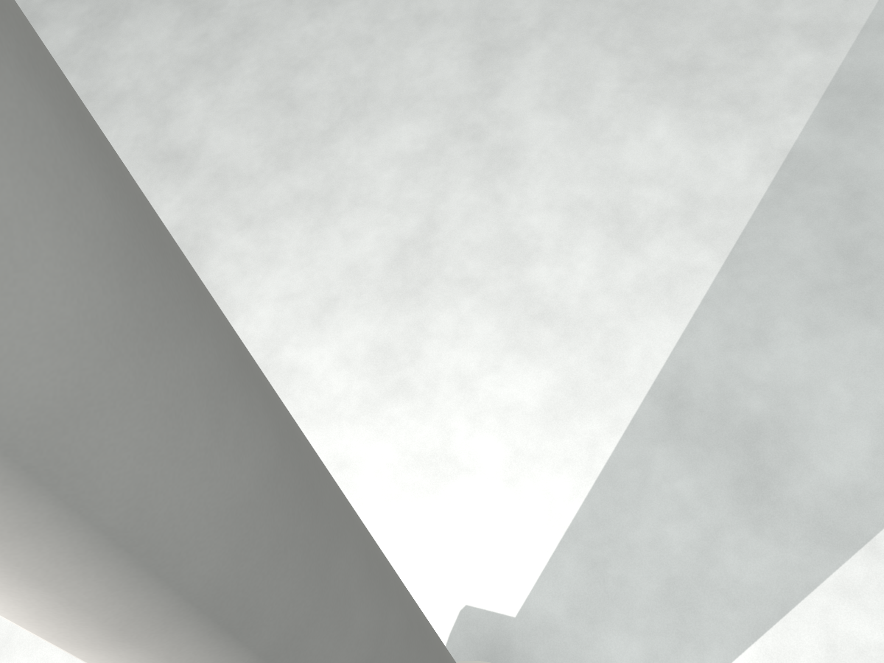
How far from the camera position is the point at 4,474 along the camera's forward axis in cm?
11.8

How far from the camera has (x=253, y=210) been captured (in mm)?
740

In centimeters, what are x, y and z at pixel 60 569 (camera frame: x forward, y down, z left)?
(13.8, 3.6, 5.8)

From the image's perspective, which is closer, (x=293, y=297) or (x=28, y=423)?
(x=28, y=423)

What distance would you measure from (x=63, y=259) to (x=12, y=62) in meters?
0.023

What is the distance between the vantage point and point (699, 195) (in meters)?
0.647

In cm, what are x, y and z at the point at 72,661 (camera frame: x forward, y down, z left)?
(60.5, 21.8, 24.5)

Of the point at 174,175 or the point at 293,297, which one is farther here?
the point at 174,175

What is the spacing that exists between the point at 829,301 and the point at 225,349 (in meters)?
0.520

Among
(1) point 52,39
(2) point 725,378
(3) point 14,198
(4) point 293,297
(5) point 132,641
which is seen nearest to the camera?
(3) point 14,198

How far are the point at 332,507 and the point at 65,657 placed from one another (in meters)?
0.496

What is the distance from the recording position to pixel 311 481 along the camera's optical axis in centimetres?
19.1

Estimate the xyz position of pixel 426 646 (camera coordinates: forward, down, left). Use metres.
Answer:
(0.278, 0.096, 0.005)

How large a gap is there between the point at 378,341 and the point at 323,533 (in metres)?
0.464

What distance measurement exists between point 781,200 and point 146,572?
0.572 meters

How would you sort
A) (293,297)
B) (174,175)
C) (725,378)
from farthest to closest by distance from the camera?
(174,175), (293,297), (725,378)

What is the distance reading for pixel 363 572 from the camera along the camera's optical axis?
0.722 feet

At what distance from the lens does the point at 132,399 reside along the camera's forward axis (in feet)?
0.420

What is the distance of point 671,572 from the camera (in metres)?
0.538

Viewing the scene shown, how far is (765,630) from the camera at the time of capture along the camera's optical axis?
512mm

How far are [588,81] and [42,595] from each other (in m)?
0.646

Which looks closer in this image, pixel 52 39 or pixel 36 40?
pixel 36 40

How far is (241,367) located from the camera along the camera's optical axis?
0.163 m
